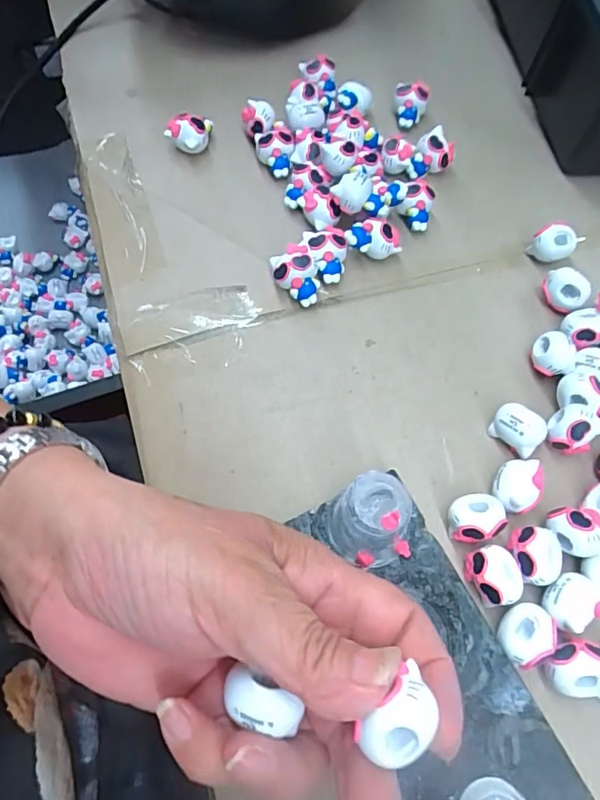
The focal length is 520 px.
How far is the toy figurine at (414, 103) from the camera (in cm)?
38.4
